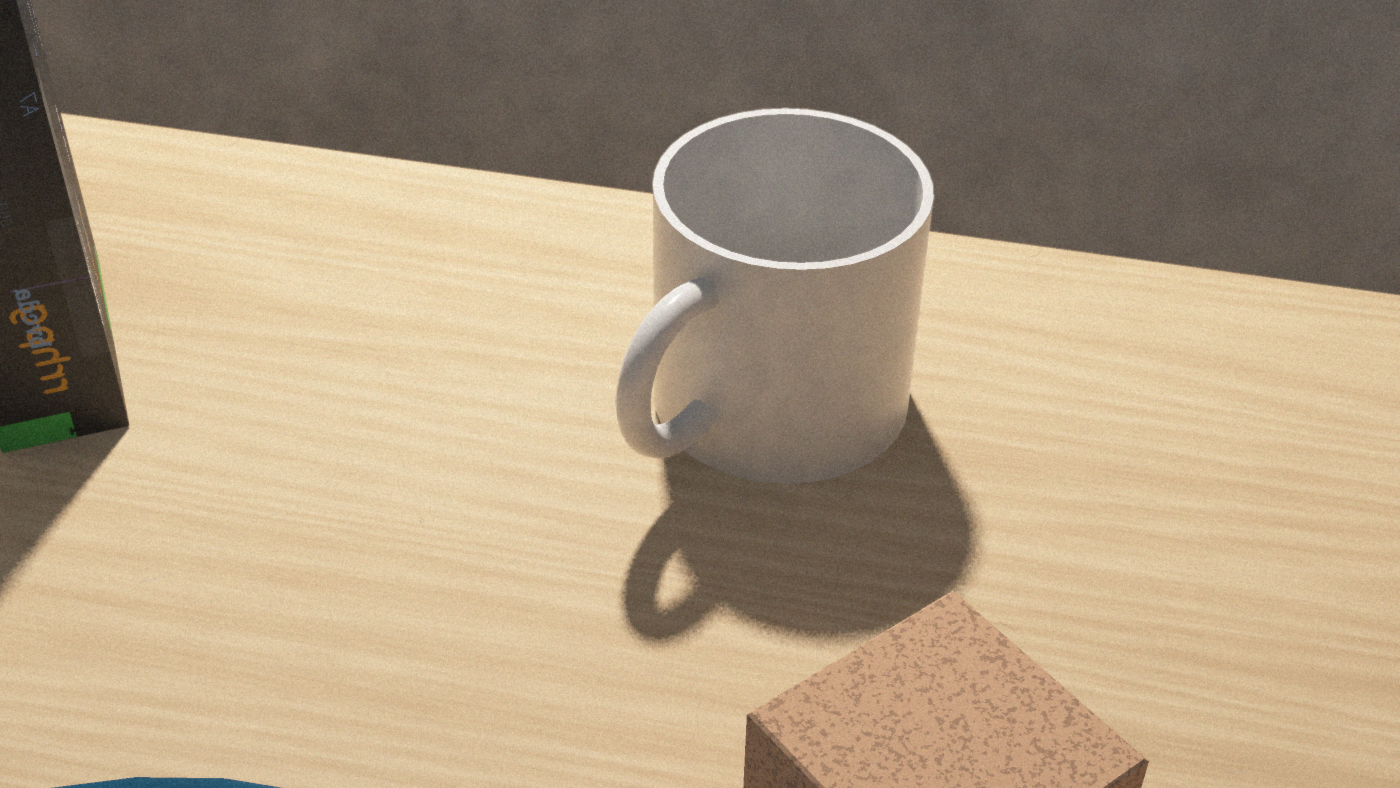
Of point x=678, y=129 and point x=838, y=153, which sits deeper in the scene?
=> point x=678, y=129
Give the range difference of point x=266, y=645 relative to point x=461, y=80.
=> -492mm
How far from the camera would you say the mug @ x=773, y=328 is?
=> 509mm
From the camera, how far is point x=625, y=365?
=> 498mm
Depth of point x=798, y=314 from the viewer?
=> 505mm
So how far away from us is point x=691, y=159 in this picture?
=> 548mm
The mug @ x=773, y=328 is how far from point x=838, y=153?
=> 79mm
